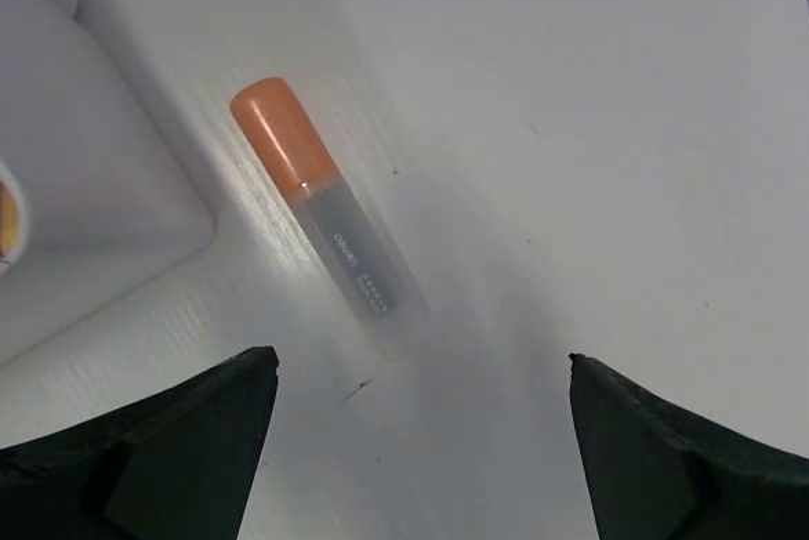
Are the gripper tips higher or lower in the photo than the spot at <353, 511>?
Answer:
Higher.
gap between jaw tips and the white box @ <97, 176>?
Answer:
About 0.098 m.
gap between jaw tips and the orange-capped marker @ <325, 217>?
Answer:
About 0.099 m.
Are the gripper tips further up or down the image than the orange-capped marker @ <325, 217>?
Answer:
Down.
